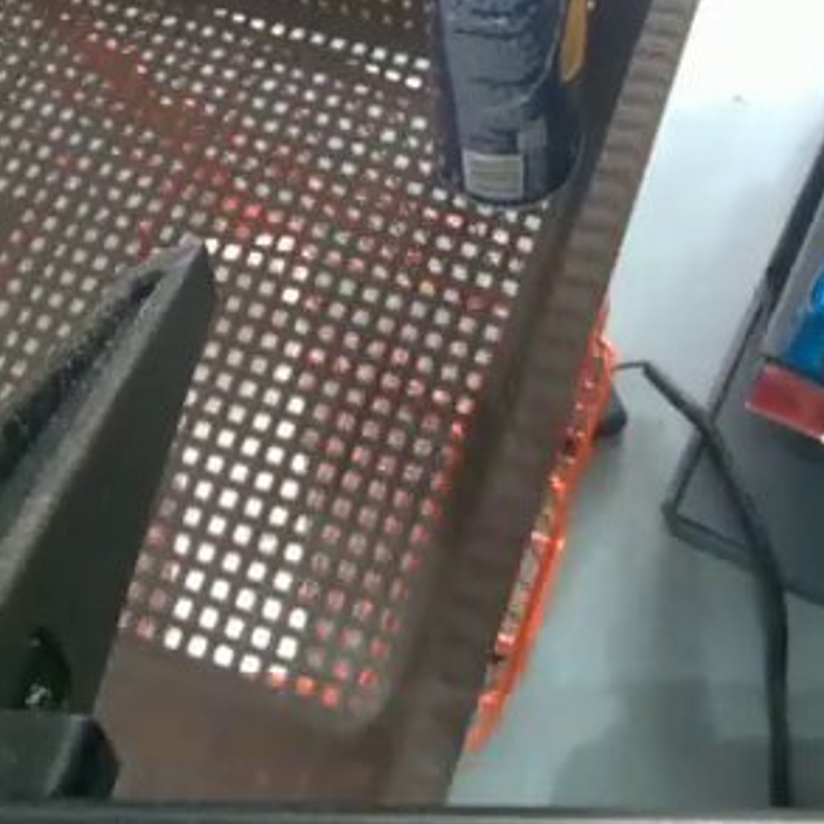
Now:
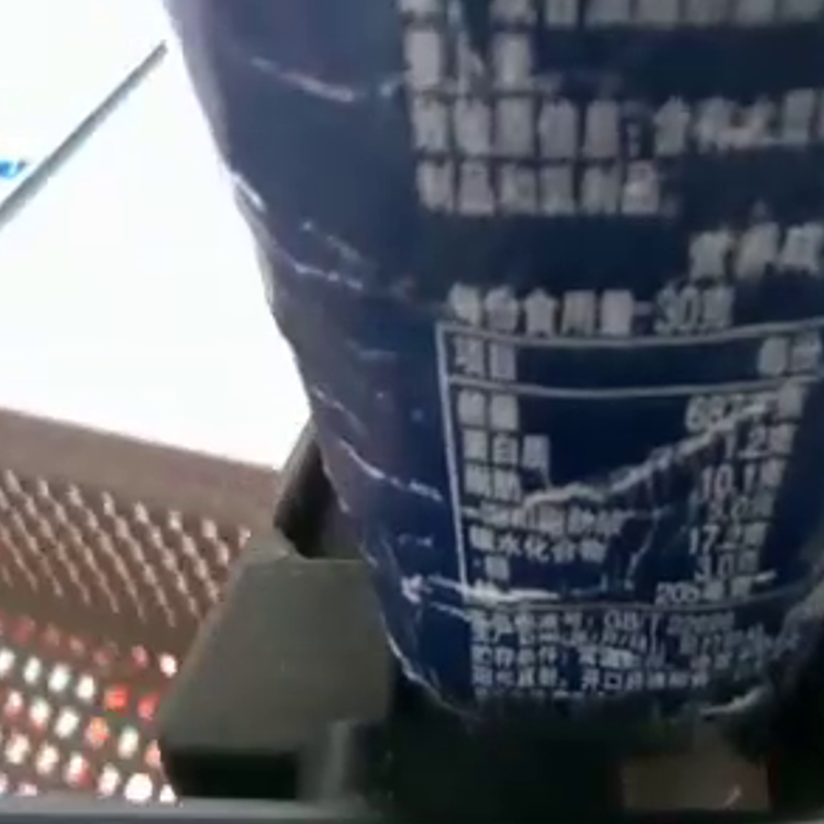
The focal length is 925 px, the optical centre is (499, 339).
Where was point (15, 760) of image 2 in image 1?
[204, 75]
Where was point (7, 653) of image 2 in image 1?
[187, 21]
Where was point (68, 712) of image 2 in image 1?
[234, 51]
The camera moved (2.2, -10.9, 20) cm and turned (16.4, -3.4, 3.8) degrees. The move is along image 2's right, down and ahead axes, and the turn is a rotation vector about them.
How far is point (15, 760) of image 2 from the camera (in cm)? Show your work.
In image 1: (204, 75)
Lens distortion: small
With the camera's turn undone = (204, 75) rotated by (-16.4, 3.4, -3.8) degrees = (266, 366)
Disparity in y = 366 - 760 = -394 px
Pixels from centre = 366 - 339 = 27 px
Depth = (focal length * move down - pixels from centre * move ahead) / disparity = (925 * (-10.9) - 27 * 20) / (-394) = (-10082.5 - 540) / (-394) = -10622.5 / (-394) = 27.0 cm
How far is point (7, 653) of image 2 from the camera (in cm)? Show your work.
In image 1: (187, 21)
Lens distortion: small
With the camera's turn undone = (187, 21) rotated by (-16.4, 3.4, -3.8) degrees = (251, 318)
Disparity in y = 318 - 653 = -335 px
Pixels from centre = 318 - 339 = -21 px
Depth = (focal length * move down - pixels from centre * move ahead) / disparity = (925 * (-10.9) - (-21) * 20) / (-335) = (-10082.5 - (-420)) / (-335) = -9662.5 / (-335) = 28.8 cm
